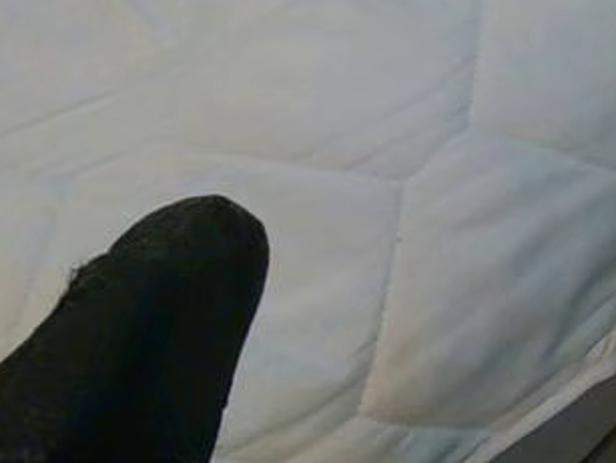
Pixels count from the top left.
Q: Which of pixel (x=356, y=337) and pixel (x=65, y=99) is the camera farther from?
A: Pixel (x=65, y=99).
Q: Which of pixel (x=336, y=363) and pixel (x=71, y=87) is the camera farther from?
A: Pixel (x=71, y=87).
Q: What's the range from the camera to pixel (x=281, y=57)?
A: About 0.343 metres.
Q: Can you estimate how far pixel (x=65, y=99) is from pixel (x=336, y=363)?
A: About 0.158 metres.
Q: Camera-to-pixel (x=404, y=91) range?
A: About 0.327 metres.
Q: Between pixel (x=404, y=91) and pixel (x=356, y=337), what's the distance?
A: About 0.100 metres.
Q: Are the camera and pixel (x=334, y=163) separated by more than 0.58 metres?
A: Nope.
